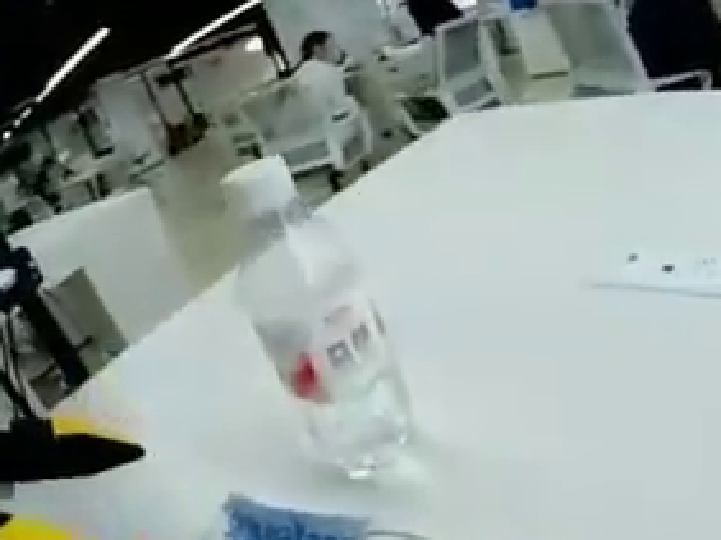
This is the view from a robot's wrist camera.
(1) Would the white power strip be in the half of this photo touching the neighbouring image if the neighbour went on the right?
Solution: yes
(2) Shove the bottle at (302, 290) away from the white power strip: does it go right or left in this picture?
Solution: left
